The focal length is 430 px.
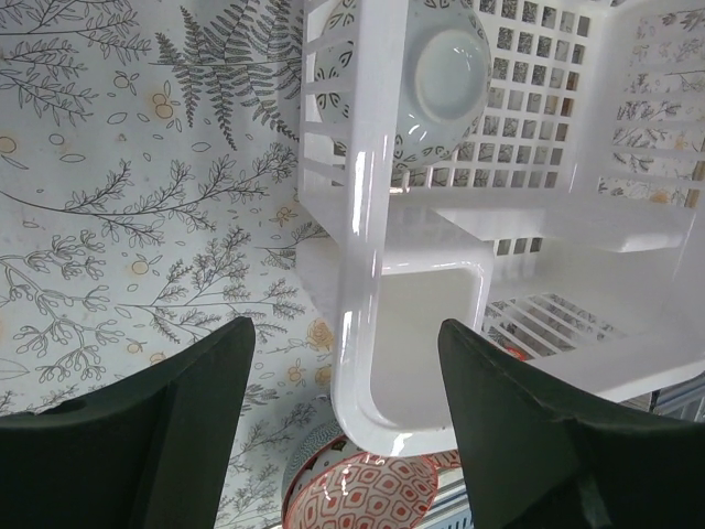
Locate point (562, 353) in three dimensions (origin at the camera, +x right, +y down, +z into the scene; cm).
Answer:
(14.9, 5.9, 30.5)

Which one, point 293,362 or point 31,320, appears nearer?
point 31,320

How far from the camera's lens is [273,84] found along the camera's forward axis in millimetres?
260

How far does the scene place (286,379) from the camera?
0.334 m

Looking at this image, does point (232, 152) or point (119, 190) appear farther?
point (232, 152)

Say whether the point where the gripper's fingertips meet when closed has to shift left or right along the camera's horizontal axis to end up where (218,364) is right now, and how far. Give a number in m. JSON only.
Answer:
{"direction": "left", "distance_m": 0.031}

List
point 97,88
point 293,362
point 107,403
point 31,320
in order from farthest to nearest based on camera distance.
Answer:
point 293,362, point 31,320, point 97,88, point 107,403

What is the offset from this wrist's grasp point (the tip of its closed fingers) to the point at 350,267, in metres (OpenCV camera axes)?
(0.002, -0.020, 0.006)

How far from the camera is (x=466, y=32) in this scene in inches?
9.14

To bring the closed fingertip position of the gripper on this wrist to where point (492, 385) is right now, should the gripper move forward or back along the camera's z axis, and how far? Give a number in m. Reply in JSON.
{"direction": "back", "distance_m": 0.056}

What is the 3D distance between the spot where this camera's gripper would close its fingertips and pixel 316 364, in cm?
20.2

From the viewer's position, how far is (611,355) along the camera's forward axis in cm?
30.5

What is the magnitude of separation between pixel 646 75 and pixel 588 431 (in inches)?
18.40

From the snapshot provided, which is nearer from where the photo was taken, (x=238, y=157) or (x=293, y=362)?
(x=238, y=157)

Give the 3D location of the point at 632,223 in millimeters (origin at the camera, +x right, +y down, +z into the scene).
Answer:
(208, -36, 317)

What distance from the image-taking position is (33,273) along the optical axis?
0.779ft

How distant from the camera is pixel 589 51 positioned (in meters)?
0.344

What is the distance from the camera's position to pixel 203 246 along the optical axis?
0.273 metres

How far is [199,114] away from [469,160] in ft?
0.641

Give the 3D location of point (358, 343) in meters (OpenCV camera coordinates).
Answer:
(0.001, 0.028, 0.167)

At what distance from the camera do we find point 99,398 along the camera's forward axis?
79 mm

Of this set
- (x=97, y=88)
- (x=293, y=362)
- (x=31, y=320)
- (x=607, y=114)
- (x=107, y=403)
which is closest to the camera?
(x=107, y=403)

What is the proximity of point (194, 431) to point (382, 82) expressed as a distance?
11.4 centimetres

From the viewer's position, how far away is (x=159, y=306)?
0.273m

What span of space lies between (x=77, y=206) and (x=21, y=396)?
0.122 meters

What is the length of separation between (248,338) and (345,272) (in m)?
0.041
